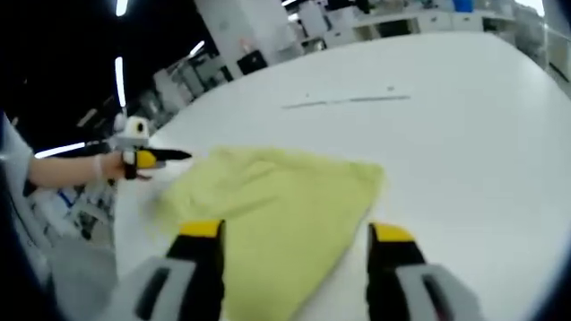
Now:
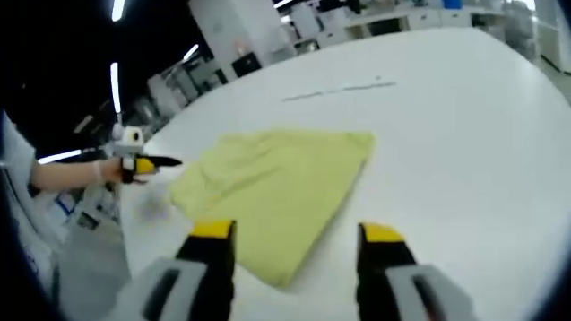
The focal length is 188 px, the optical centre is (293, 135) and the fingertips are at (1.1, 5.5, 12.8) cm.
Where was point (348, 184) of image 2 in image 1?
[352, 228]
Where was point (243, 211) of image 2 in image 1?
[236, 240]
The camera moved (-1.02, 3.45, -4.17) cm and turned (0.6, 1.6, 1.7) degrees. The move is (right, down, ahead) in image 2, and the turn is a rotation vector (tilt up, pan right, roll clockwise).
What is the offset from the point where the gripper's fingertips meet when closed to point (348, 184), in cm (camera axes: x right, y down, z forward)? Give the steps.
Same point in image 1: (352, 228)
Lens distortion: too large to triangulate
Depth ≈ 18.7 cm
Right of the camera ≈ 5.7 cm
Down from the camera ≈ 5.1 cm
From the fingertips = (right, down, depth) − fingertips = (5.7, 5.1, 18.7) − (1.1, 5.5, 12.8) = (4.6, -0.4, 5.9) cm
If I closed now, would that point be between the fingertips? no
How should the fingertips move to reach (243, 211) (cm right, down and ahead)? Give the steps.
Same point in image 1: (236, 240)
Lens distortion: too large to triangulate
Depth ≈ 21.9 cm
Right of the camera ≈ -6.4 cm
Down from the camera ≈ 9.6 cm
From the fingertips = (right, down, depth) − fingertips = (-6.4, 9.6, 21.9) − (1.1, 5.5, 12.8) = (-7.5, 4.1, 9.1) cm
If I closed now, would that point be between the fingertips? no
